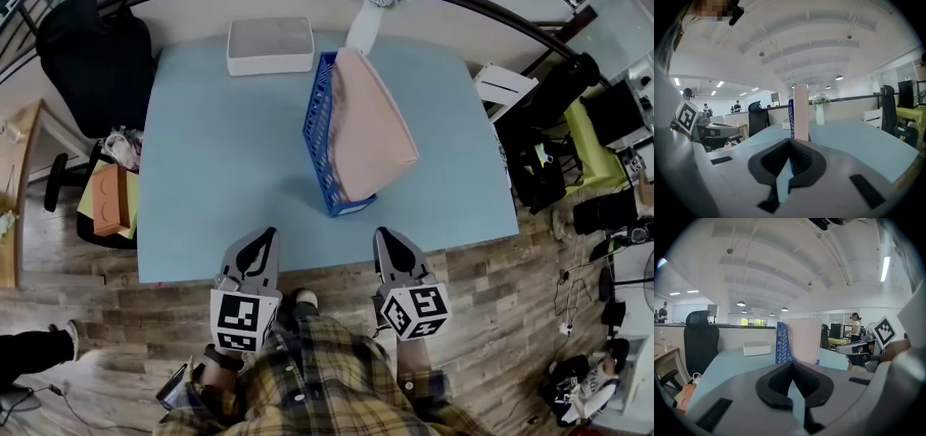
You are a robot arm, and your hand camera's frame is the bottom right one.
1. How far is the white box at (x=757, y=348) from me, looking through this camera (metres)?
0.527
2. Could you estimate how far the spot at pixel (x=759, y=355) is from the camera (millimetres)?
538
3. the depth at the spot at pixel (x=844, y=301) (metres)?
2.498
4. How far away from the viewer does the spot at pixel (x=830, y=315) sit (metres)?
4.233
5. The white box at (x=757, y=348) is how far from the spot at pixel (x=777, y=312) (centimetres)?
583.7
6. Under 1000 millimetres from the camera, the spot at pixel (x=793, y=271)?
No
